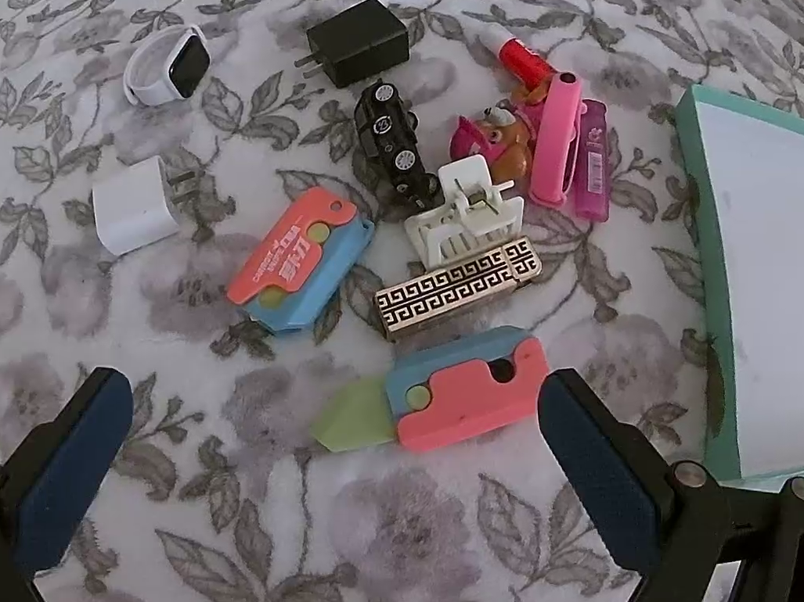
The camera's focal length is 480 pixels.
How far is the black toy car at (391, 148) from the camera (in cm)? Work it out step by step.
True size ≈ 2.8 cm
Edges: (364, 158), (418, 140)
Size in the image = √((418 - 364)² + (158 - 140)²) = 57 px
Depth = focal length × true size / size in the image = 480 × 2.8 / 57 = 23.6 cm
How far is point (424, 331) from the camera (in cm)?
21.8
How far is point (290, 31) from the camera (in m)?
0.313
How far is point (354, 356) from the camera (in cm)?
21.6
